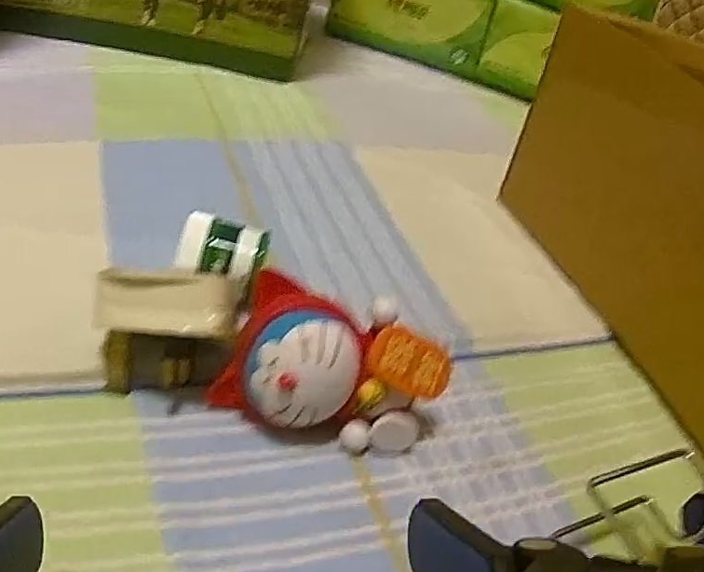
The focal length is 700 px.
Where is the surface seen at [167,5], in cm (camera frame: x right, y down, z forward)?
(-11.9, -19.4, 43.7)

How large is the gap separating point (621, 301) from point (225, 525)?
0.749 feet

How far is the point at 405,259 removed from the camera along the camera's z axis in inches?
13.38

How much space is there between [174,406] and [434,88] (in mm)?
388

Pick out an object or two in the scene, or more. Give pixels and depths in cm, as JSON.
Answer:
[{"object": "green-and-white bottle", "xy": [222, 242], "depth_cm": 26.4}, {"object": "small beige box", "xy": [164, 326], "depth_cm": 21.6}]

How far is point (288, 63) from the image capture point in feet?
1.520

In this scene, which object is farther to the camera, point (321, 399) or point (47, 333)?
point (47, 333)

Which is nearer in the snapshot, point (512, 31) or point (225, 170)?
point (225, 170)

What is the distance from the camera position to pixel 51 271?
26.7 centimetres

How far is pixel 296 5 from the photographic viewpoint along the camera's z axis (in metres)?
0.437

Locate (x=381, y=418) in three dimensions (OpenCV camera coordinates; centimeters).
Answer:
(1.0, 4.5, 23.4)

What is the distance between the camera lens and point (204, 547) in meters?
0.193

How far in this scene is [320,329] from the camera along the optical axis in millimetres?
222

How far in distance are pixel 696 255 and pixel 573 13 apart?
142 millimetres

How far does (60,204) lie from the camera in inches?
11.97

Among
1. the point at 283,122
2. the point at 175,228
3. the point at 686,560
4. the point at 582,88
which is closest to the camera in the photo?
the point at 686,560

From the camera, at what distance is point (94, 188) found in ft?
1.050

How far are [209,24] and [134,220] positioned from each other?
204mm
